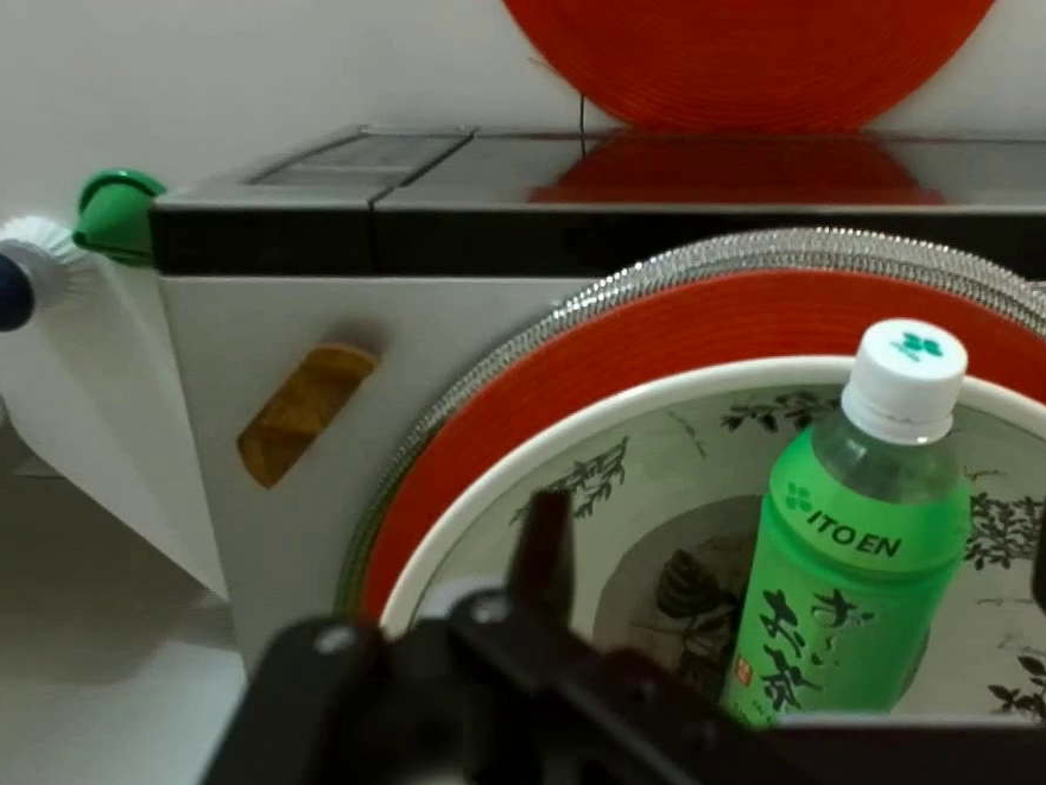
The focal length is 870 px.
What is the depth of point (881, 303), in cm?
32.9
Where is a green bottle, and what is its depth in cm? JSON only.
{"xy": [857, 570], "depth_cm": 25.3}
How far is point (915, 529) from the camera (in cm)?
24.8
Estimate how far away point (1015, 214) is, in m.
0.339
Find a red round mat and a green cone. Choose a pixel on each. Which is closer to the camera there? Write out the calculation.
Red round mat: pixel (645, 320), depth ~ 32.8 cm
Green cone: pixel (119, 219), depth ~ 59.3 cm
Depths: 32.8 < 59.3
Answer: red round mat
